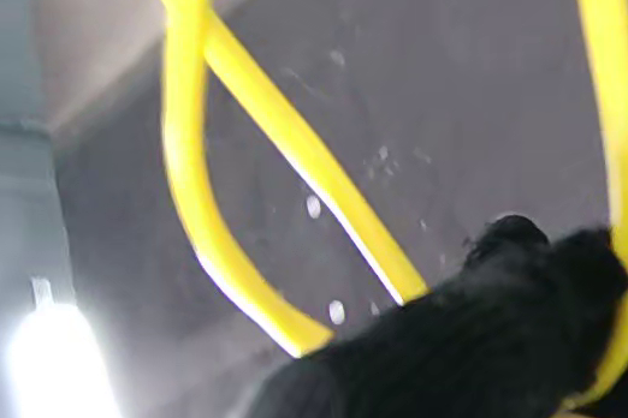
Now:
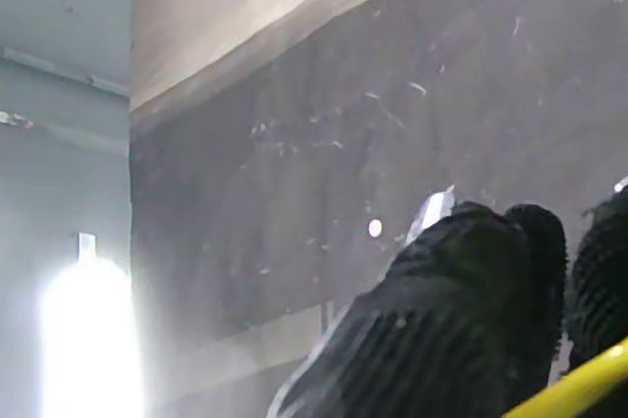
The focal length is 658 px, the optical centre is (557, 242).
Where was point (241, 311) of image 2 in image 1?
[193, 315]
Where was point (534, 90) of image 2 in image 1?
[452, 37]
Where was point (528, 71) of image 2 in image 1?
[443, 19]
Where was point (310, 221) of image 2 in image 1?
[249, 212]
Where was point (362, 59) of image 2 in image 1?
[275, 38]
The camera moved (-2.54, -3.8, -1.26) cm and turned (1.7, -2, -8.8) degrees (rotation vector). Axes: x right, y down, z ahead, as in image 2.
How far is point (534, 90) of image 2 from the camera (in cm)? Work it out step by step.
Same point in image 1: (452, 37)
Lens distortion: small
Corrected for the turn = (452, 37) rotated by (-1.7, 2, 8.8) degrees = (507, 47)
Disparity in y = 47 - 90 = -43 px
Pixels from centre = 47 - 242 = -195 px
Depth = (focal length * move down - pixels from centre * move ahead) / disparity = (658 * (-3.8) - (-195) * (-1.26)) / (-43) = (-2500.4 - 245.7) / (-43) = -2746.1 / (-43) = 63.9 cm
